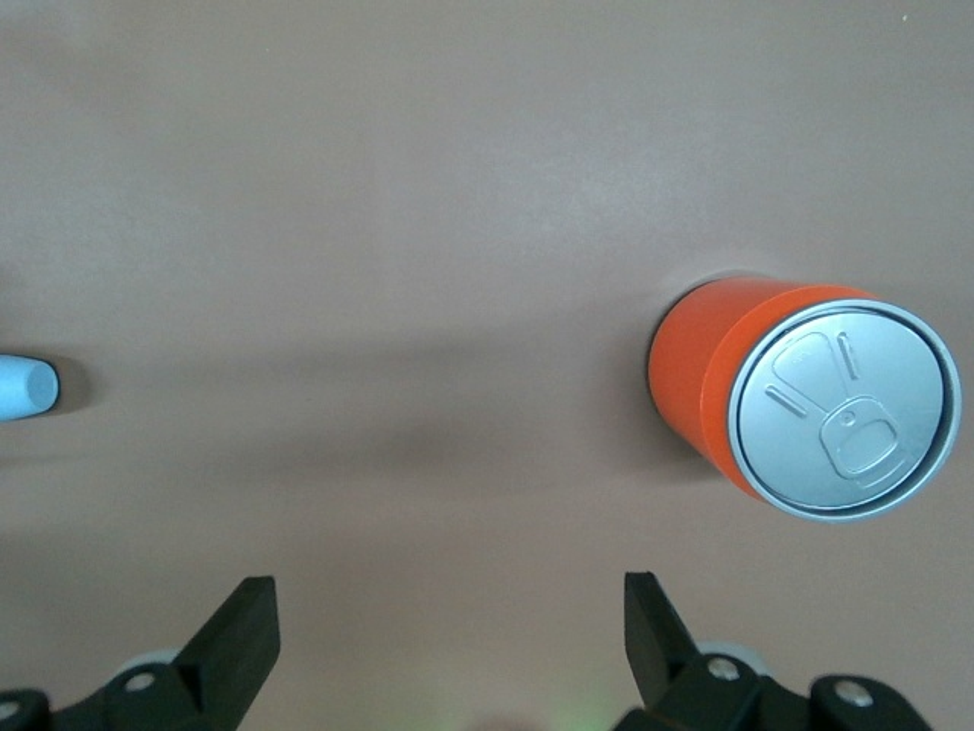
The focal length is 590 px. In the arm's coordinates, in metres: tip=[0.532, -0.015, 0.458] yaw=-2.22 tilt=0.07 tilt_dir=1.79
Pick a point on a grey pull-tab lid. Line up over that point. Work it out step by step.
Grey pull-tab lid: pixel (843, 419)
Going straight down, the gripper lands at: (496, 350)
Error right in the image ≈ 0.256 m
Error up in the image ≈ -0.024 m
Image right, in the arm's axes = (cos(yaw), sin(yaw)) = (cos(-2.22), sin(-2.22)) = (-0.605, -0.797)
Image up, in the arm's axes = (-sin(yaw), cos(yaw)) = (0.797, -0.605)
Move = error right × image right + error up × image up = 0.256 × (-0.605, -0.797) + (-0.024) × (0.797, -0.605) = (-0.174, -0.190) m
Target = tip + move = (0.532, -0.015) + (-0.174, -0.190) = (0.358, -0.205) m
Length of the move = √((-0.174)² + (-0.190)²) = 0.258 m
Lined up already (within 0.02 m)? 0.258 ≥ 0.02, so no
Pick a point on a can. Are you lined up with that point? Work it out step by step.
Can: pixel (816, 392)
Going straight down, the gripper lands at: (496, 350)
Error right in the image ≈ 0.234 m
Error up in the image ≈ -0.004 m
Image right, in the arm's axes = (cos(yaw), sin(yaw)) = (cos(-2.22), sin(-2.22)) = (-0.605, -0.797)
Image up, in the arm's axes = (-sin(yaw), cos(yaw)) = (0.797, -0.605)
Move = error right × image right + error up × image up = 0.234 × (-0.605, -0.797) + (-0.004) × (0.797, -0.605) = (-0.145, -0.184) m
Target = tip + move = (0.532, -0.015) + (-0.145, -0.184) = (0.387, -0.199) m
Length of the move = √((-0.145)² + (-0.184)²) = 0.234 m
Lined up (within 0.02 m)? 0.234 ≥ 0.02, so no
